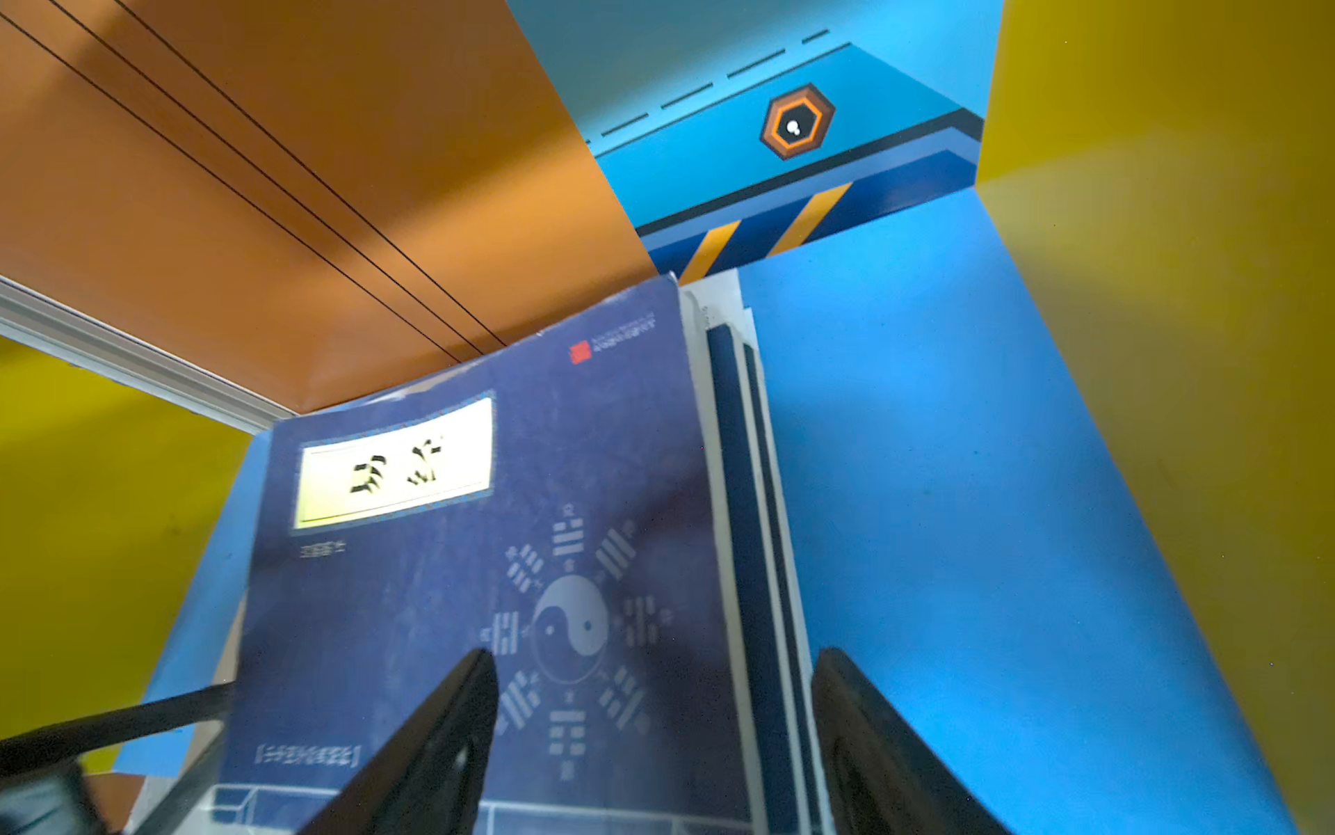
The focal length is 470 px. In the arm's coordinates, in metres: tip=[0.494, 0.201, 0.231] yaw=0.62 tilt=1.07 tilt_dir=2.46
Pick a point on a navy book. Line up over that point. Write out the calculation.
Navy book: pixel (503, 509)
Where the gripper would land: (674, 676)
Offset right in the image ≈ -0.055 m
Offset up in the image ≈ 0.044 m
Image right, in the arm's axes = (cos(yaw), sin(yaw)) = (cos(0.62), sin(0.62)) = (0.814, 0.581)
Image up, in the arm's axes = (-sin(yaw), cos(yaw)) = (-0.581, 0.814)
Move = offset right * image right + offset up * image up = -0.055 * (0.814, 0.581) + 0.044 * (-0.581, 0.814) = (-0.070, 0.004) m
Target = tip + move = (0.494, 0.201) + (-0.070, 0.004) = (0.424, 0.205) m
Distance to move = sqrt((-0.070)^2 + 0.004^2) = 0.070 m
Lined up to begin with (within 0.02 m)? 0.070 >= 0.02, so no
